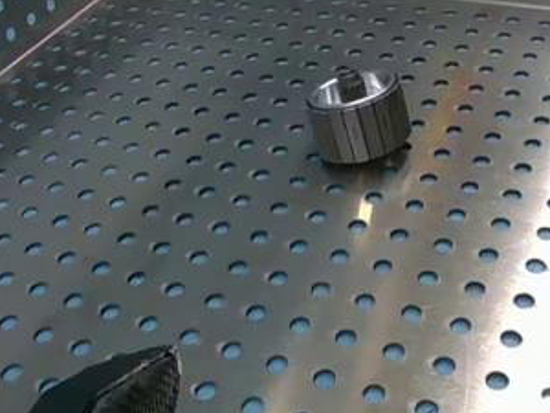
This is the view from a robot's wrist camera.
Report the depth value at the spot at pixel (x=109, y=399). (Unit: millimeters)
Maybe 81 millimeters.
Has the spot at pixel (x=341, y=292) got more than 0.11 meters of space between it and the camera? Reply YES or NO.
YES.
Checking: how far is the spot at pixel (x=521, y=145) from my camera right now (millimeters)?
253 millimeters or so.
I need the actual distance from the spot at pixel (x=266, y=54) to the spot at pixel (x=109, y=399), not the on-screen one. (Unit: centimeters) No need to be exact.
Close to 26 centimeters.
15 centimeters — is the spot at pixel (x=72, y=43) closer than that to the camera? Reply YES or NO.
NO.
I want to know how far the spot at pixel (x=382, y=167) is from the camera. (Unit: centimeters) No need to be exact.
Somewhere near 26 centimeters.
